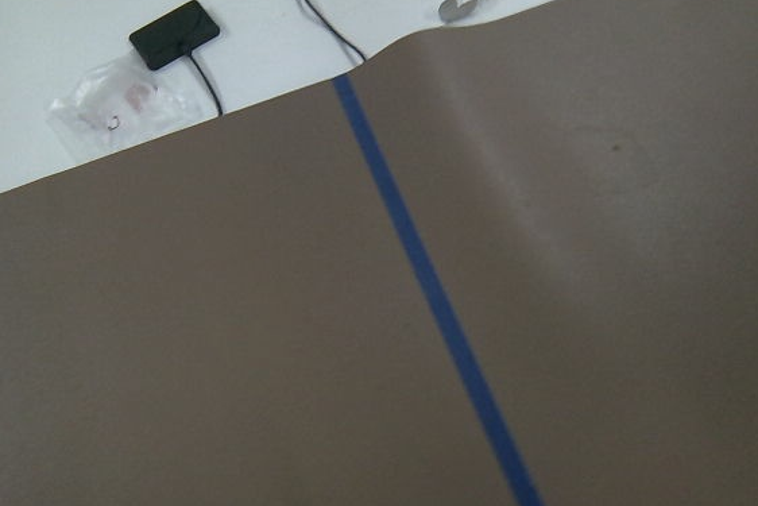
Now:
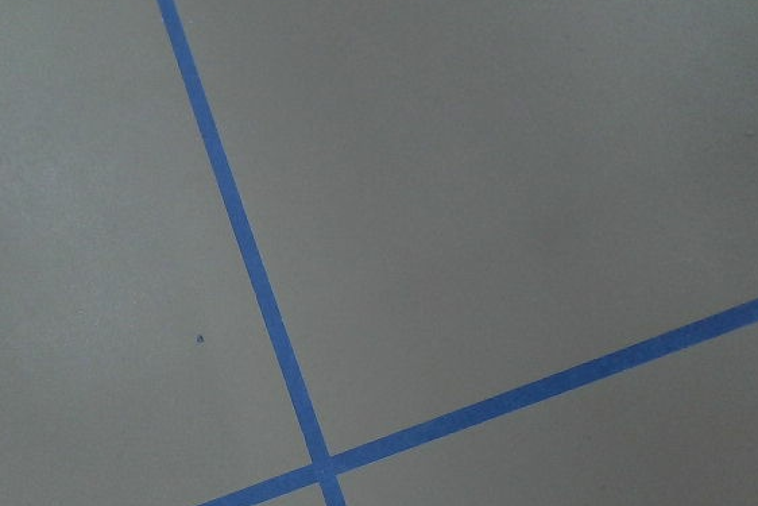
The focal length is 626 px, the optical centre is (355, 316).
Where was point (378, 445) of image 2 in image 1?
out of view
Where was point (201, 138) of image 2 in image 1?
out of view
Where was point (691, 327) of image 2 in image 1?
out of view
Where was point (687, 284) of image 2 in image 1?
out of view
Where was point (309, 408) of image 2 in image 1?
out of view
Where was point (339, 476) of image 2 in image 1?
out of view
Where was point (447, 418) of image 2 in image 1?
out of view
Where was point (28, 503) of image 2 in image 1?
out of view
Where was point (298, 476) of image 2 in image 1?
out of view
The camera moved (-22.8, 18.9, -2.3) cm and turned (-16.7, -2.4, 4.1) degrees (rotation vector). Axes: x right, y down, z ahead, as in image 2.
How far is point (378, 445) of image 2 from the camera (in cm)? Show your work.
In image 1: out of view, so can't triangulate
Depth by eye ≈ 32.5 cm
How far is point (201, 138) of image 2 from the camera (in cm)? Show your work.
In image 1: out of view, so can't triangulate
Depth by eye ≈ 36.5 cm
